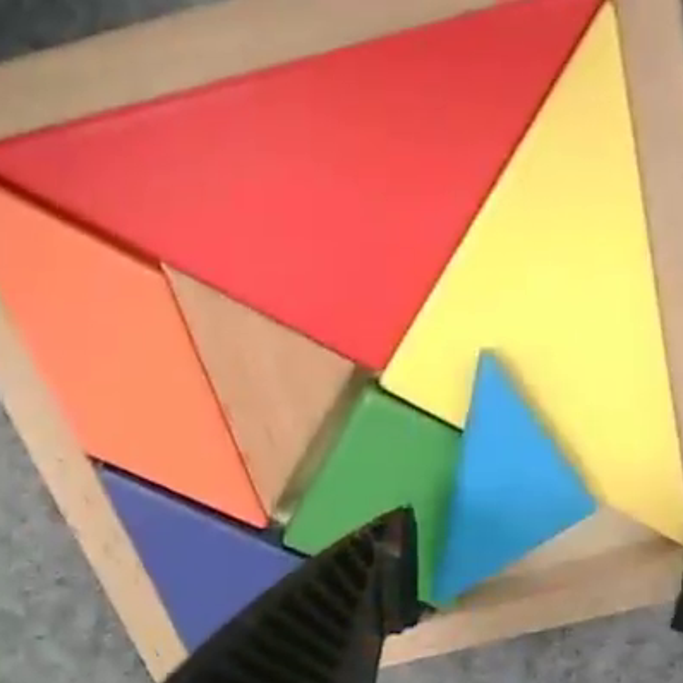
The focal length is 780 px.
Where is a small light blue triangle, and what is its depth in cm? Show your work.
Pixel: (507, 481)
Opposite edges: (456, 476), (595, 504)
Apparent size = sqrt((595 - 456)**2 + (504 - 476)**2) = 142 px
Real size ~ 2.8 cm
Depth = focal length * real size / apparent size = 780 * 2.8 / 142 = 15.4 cm
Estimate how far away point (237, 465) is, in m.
0.143
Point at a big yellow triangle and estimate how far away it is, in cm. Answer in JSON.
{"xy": [563, 318], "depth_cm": 13.6}
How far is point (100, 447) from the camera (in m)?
0.140
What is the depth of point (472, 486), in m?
0.145
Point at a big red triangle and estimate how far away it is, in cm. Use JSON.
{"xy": [297, 181], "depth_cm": 12.5}
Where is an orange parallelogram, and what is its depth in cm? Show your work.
Pixel: (91, 337)
Opposite edges: (41, 378), (180, 311)
Apparent size = sqrt((180 - 41)**2 + (378 - 311)**2) = 154 px
Real size ~ 2.7 cm
Depth = focal length * real size / apparent size = 780 * 2.7 / 154 = 13.7 cm
